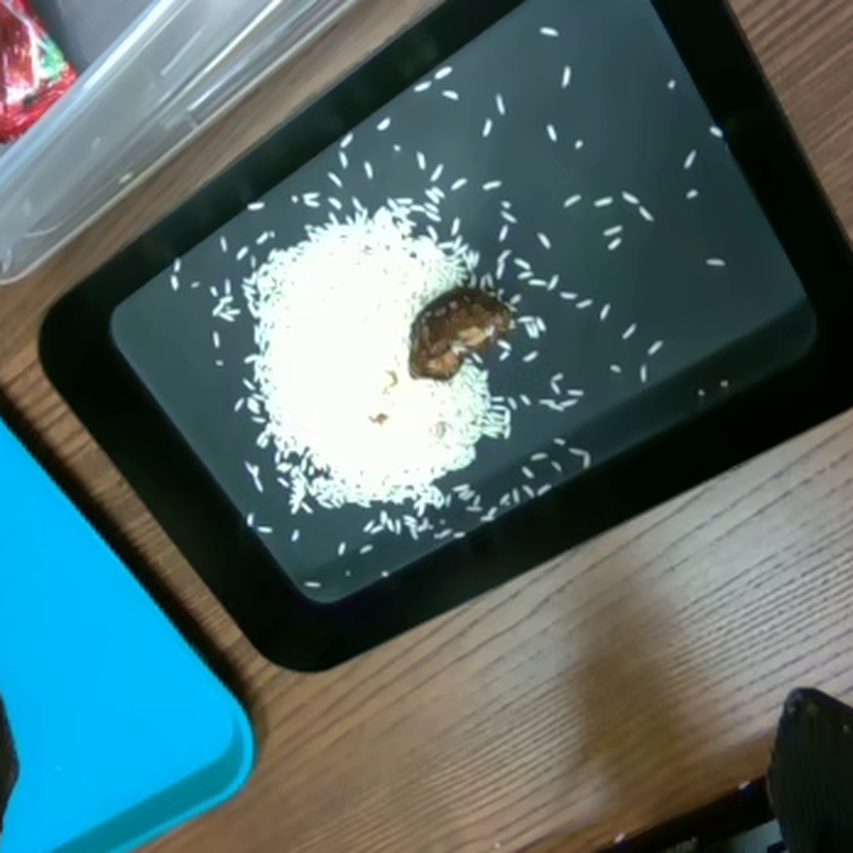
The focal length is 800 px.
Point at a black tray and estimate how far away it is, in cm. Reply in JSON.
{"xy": [773, 327], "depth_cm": 30.2}
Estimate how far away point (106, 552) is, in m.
0.37
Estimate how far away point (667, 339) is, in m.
0.31
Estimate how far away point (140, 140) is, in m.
0.30
